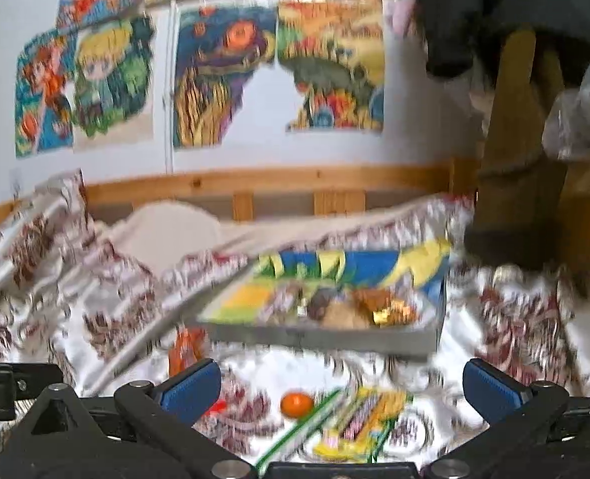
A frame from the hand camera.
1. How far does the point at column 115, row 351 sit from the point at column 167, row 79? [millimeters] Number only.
683
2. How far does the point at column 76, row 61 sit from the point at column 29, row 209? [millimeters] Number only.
482
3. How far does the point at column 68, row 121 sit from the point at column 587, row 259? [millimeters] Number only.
1202
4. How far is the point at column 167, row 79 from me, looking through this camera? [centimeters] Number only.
85.7
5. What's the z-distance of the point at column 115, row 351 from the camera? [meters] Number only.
0.471
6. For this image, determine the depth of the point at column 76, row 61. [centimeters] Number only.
84.0
